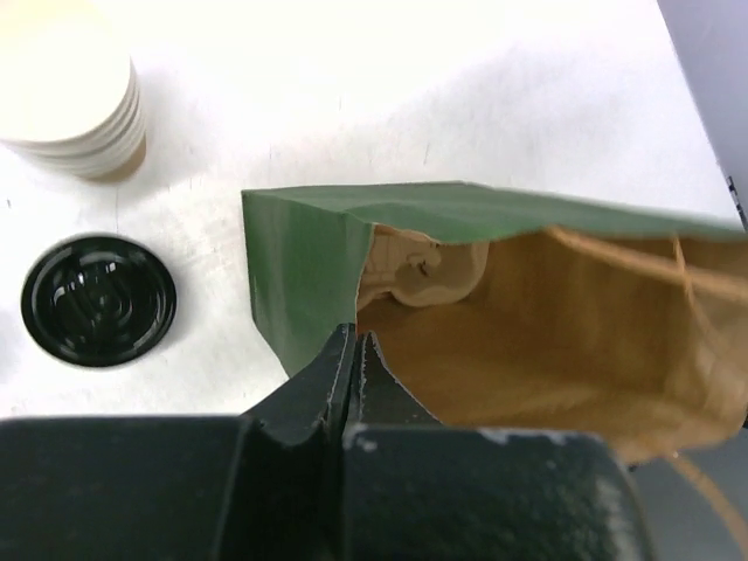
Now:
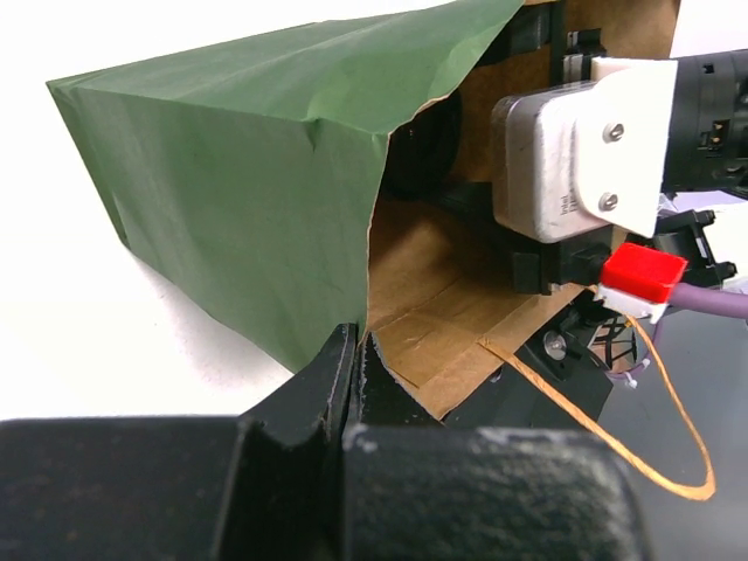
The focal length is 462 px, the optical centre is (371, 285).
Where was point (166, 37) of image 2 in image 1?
[352, 84]
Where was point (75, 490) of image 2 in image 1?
on the gripper
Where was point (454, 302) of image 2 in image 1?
hidden
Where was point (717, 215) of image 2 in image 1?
out of view
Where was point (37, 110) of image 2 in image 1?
[247, 155]
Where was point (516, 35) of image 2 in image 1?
moved
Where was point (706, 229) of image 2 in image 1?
out of view
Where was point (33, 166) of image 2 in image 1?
[238, 205]
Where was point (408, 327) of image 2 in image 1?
hidden
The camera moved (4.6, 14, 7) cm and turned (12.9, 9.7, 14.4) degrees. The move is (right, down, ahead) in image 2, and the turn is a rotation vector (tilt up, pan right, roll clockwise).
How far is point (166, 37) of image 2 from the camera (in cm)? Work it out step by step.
Match in image 1: (352, 84)
Lens distortion: small
With the camera's turn undone = (352, 84) rotated by (-12.9, -9.7, -14.4) degrees = (241, 214)
Disparity in y = 214 - 37 = 177 px
Pixels from centre = 214 - 285 = -71 px
Depth = (focal length * move down - pixels from centre * move ahead) / disparity = (462 * 14 - (-71) * 7) / 177 = (6468 - (-497)) / 177 = 6965 / 177 = 39.4 cm
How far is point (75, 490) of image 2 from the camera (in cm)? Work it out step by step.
Match in image 1: it moves with the camera, so can't triangulate
Estimated depth: about 3.0 cm
